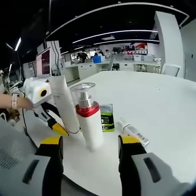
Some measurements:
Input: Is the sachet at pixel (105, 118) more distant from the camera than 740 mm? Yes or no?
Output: No.
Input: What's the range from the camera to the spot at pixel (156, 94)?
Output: 410 mm.
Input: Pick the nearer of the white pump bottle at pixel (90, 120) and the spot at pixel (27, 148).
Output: The white pump bottle at pixel (90, 120).
